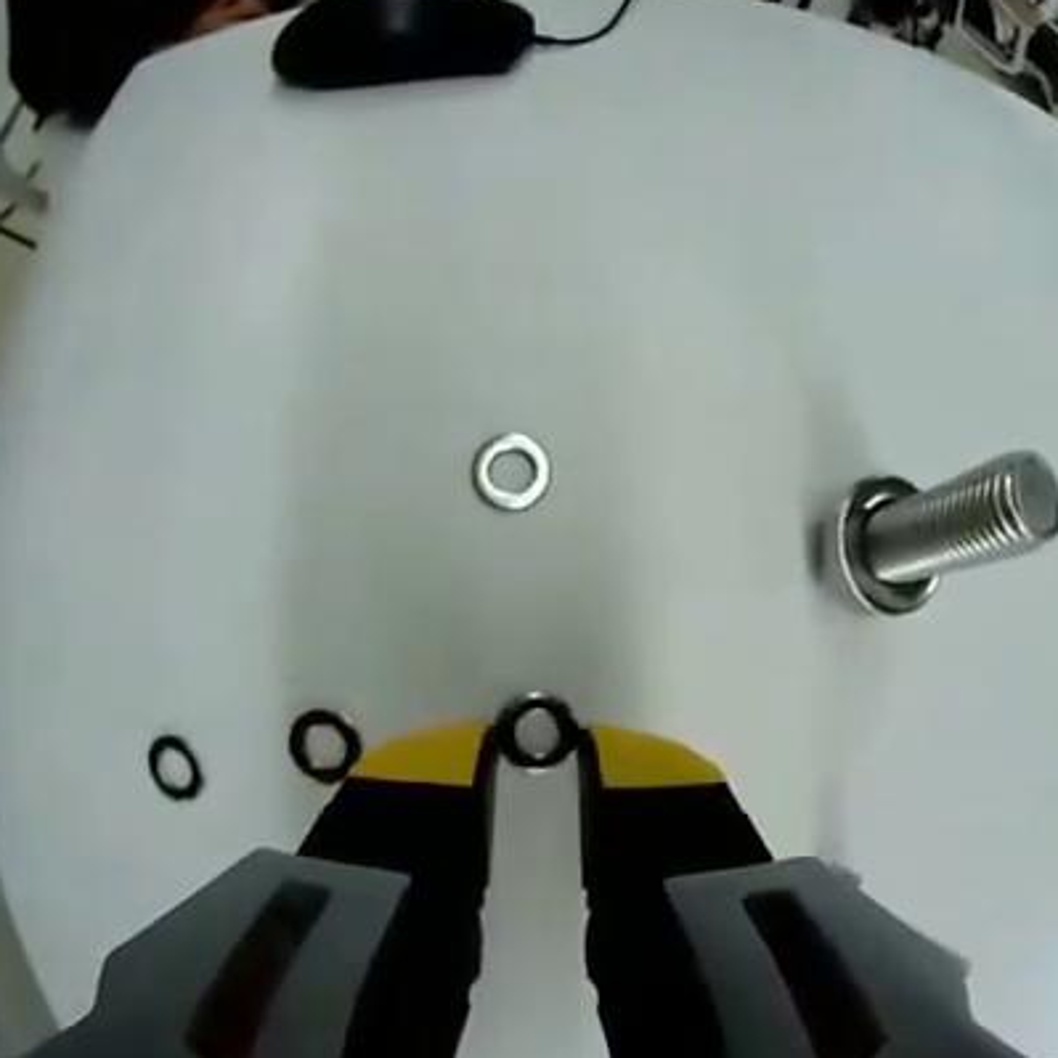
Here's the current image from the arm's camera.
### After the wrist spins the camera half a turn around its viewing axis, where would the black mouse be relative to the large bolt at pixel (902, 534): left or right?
right

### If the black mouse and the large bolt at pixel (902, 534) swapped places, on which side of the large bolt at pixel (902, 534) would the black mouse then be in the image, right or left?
right

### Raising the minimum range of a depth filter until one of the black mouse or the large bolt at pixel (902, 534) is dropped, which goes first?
the large bolt

